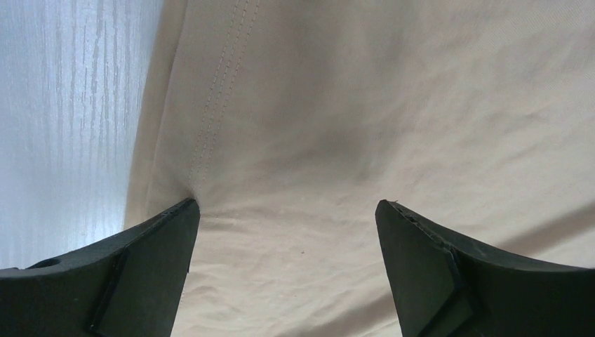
The off-center distance of the tan cloth at x=337, y=126 from the gripper centerline is 2 cm right.
From the lens, the tan cloth at x=337, y=126 is about 14 cm away.
